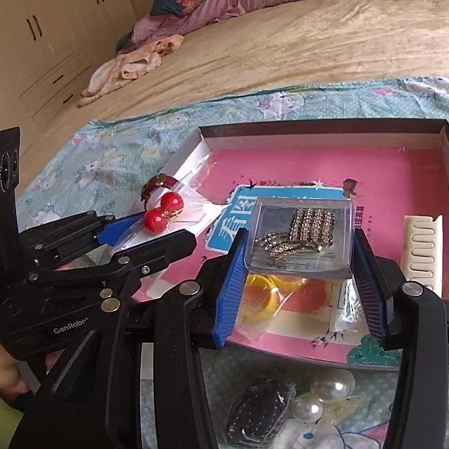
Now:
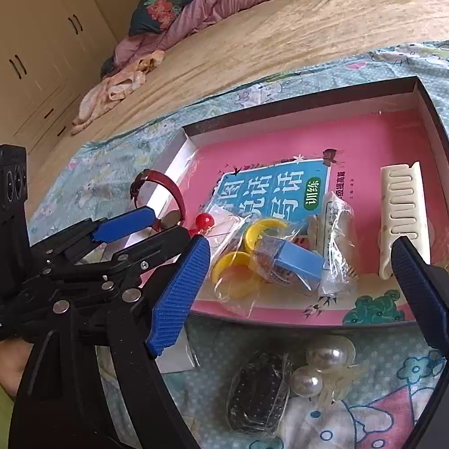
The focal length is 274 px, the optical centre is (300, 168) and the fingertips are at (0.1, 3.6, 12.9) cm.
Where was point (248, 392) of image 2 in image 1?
[248, 413]
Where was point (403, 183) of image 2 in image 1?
[426, 236]
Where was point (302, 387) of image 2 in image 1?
[303, 413]
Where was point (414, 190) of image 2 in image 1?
[435, 245]
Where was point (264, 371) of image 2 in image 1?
[268, 396]
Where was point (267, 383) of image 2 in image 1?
[270, 407]
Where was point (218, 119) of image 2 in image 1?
[238, 126]
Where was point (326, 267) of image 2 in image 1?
[341, 306]
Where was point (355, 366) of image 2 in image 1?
[353, 398]
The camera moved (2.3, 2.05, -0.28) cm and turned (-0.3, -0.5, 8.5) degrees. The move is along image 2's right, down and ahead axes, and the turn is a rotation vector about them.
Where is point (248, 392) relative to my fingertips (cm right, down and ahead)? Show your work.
In image 1: (248, 413)
Lens distortion: too large to triangulate
Depth ≈ 12.0 cm
Right of the camera ≈ -3.1 cm
Down from the camera ≈ 13.4 cm
Offset = (right, down, depth) − fingertips = (-3.1, 13.4, 12.0) − (0.1, 3.6, 12.9) = (-3.2, 9.8, -0.9) cm
Between the fingers? no
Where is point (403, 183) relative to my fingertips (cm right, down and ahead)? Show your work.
In image 1: (426, 236)
Lens distortion: too large to triangulate
Depth ≈ 15.7 cm
Right of the camera ≈ 6.2 cm
Down from the camera ≈ 0.9 cm
Offset = (right, down, depth) − fingertips = (6.2, 0.9, 15.7) − (0.1, 3.6, 12.9) = (6.1, -2.7, 2.8) cm
Between the fingers? no
